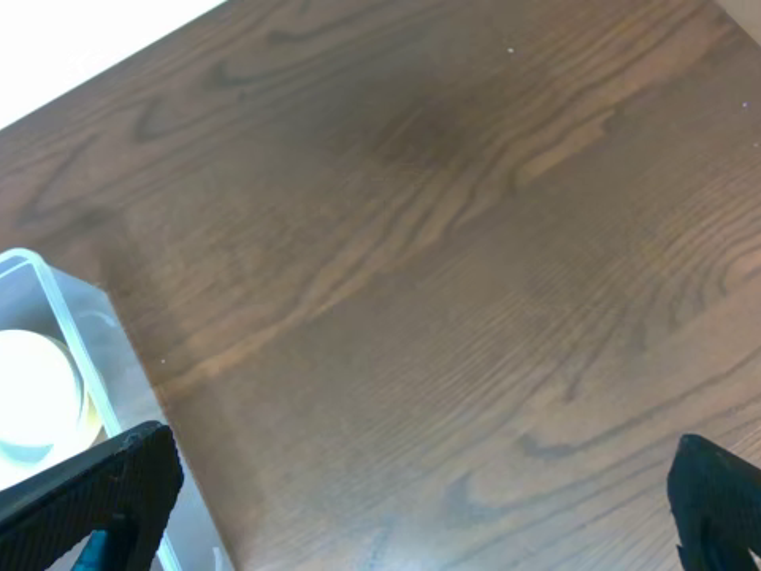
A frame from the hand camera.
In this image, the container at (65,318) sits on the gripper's left.
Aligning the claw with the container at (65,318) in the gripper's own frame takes 258 mm left and 106 mm down.
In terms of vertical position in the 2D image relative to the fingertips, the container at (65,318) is further up.
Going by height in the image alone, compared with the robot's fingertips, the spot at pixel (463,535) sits lower.
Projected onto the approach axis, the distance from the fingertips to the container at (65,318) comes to 254 mm.
